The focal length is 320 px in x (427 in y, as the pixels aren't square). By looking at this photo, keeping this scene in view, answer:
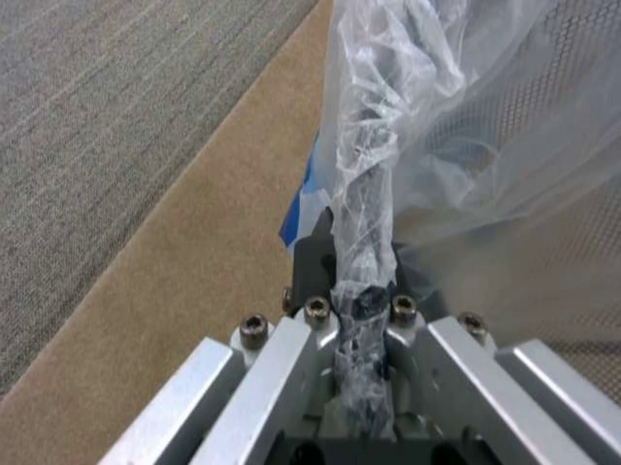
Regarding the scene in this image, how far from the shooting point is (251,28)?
2.274ft

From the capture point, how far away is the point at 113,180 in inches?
19.47

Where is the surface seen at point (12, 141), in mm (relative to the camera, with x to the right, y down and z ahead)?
(-472, -110, 489)

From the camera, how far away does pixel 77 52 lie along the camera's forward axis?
0.581 meters

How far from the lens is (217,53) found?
0.644 m

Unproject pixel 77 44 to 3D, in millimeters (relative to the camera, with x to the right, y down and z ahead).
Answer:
(-444, -271, 587)

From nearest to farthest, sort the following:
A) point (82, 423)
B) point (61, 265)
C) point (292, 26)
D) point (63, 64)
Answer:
point (82, 423) < point (61, 265) < point (63, 64) < point (292, 26)

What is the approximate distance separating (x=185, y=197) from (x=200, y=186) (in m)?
0.028

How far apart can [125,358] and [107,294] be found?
7.4 cm

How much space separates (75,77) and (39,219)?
0.228 metres

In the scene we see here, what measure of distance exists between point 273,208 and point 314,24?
40.5 centimetres

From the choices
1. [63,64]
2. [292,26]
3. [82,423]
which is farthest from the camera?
[292,26]

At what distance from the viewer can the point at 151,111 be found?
1.837 feet

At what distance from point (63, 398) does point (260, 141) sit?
398mm

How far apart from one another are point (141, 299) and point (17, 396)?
0.491 ft

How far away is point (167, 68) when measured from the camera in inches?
23.82

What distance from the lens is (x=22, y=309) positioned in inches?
15.82

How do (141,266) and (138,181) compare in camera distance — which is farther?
(138,181)

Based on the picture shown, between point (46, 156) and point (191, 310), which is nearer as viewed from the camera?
point (191, 310)

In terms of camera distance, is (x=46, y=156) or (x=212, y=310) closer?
(x=212, y=310)

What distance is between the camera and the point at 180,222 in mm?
483

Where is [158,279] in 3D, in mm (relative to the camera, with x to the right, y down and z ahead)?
(-216, 48, 444)

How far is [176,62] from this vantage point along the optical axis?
2.017 feet
